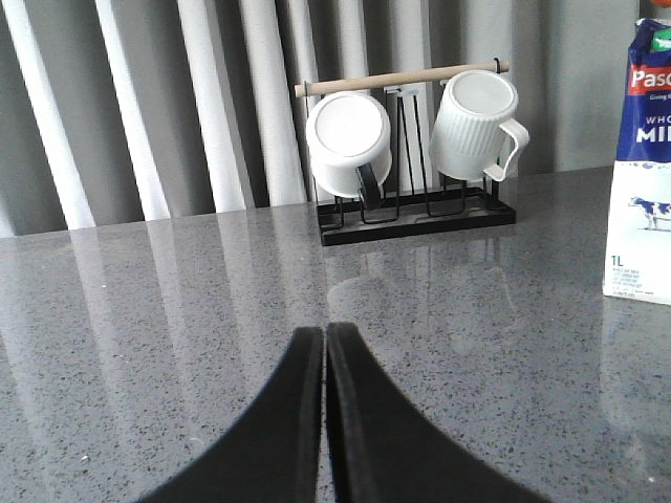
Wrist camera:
Question: To grasp the cup near (478,104), what opening width is needed? (in m)
Answer: Looks like 0.100 m.

Question: Tell me how far it is between the cup near (478,104) and the handle near (369,191). (in m)
Answer: That's roughly 0.146 m.

